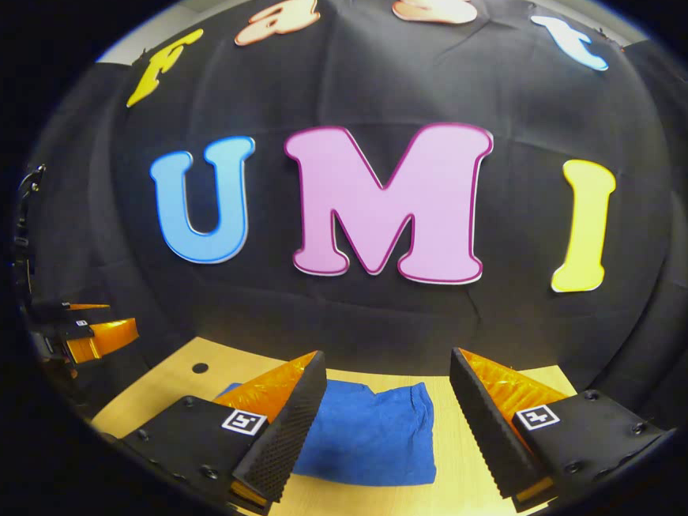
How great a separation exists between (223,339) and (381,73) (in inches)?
34.34

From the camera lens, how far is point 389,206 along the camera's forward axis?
0.425 meters

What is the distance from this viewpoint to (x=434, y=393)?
0.494 metres

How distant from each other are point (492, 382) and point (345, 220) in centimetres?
39.6

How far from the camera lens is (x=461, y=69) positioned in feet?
1.020

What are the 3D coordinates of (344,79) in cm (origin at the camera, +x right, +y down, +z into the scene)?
(-1.8, -38.2, 36.9)

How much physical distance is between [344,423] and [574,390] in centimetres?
57.7

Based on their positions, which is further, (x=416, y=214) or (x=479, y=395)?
(x=416, y=214)

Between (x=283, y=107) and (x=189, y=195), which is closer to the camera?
(x=283, y=107)

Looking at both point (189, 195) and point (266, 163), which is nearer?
point (266, 163)

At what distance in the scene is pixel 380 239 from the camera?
0.450 metres

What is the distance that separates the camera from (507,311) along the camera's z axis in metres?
0.442

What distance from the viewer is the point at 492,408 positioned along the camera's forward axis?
69 millimetres

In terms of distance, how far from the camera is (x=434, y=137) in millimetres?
366

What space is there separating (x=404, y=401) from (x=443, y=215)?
456mm

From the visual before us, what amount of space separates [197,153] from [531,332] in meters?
0.914

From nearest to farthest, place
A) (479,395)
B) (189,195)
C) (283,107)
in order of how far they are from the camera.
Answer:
(479,395) → (283,107) → (189,195)

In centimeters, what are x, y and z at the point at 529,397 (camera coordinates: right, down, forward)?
(7.3, 6.8, 6.8)

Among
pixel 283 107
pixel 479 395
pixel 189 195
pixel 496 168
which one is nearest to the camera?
pixel 479 395

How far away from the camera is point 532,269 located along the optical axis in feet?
1.302

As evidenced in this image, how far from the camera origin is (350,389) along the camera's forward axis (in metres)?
0.531

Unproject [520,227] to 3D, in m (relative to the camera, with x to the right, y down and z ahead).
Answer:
(0.320, -0.064, 0.377)

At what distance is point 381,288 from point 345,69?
50.0cm
